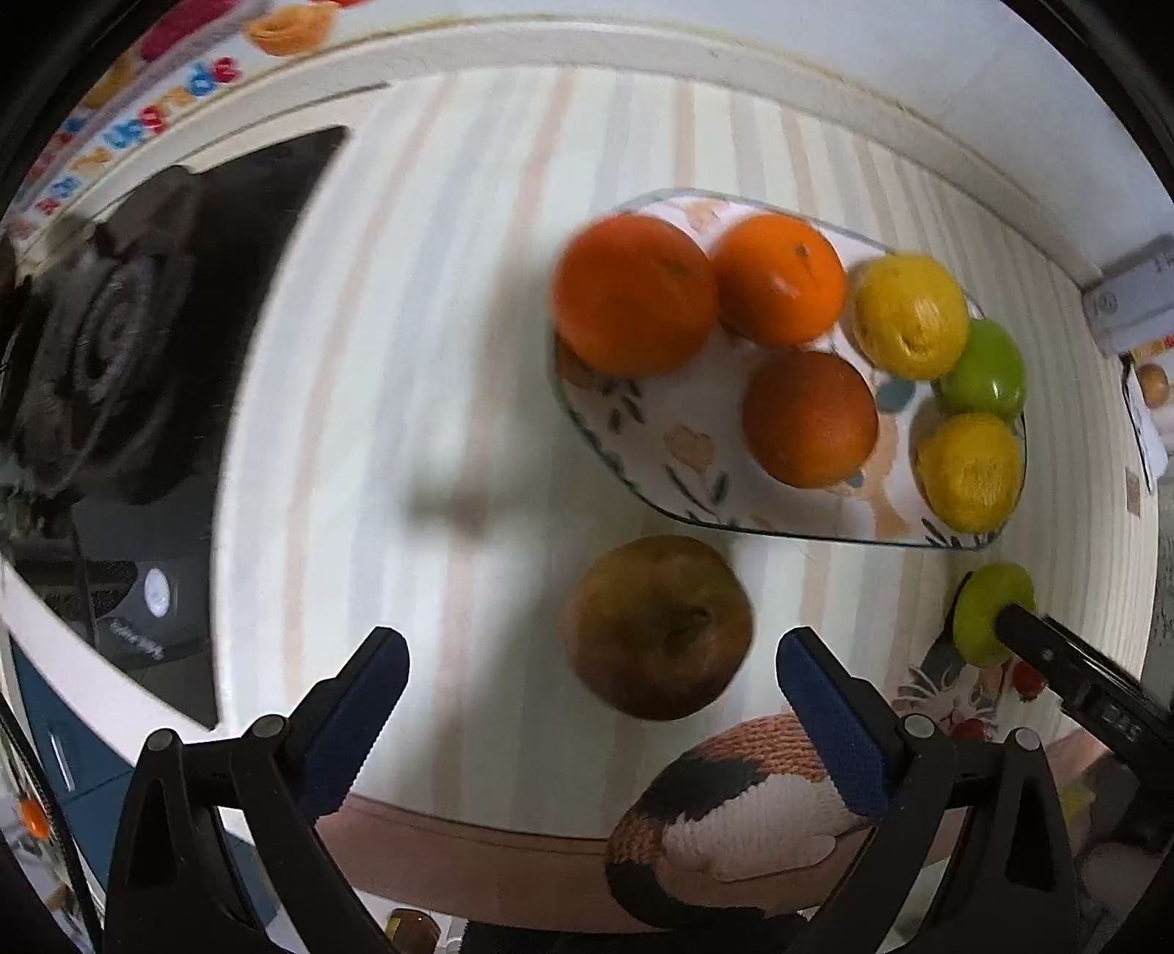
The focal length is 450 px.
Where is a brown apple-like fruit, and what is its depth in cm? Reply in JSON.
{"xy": [658, 627], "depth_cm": 13.2}
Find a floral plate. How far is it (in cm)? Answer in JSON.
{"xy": [666, 435], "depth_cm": 18.2}
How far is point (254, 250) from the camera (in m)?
0.189
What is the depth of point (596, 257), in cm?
13.1
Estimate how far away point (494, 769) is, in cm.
17.7
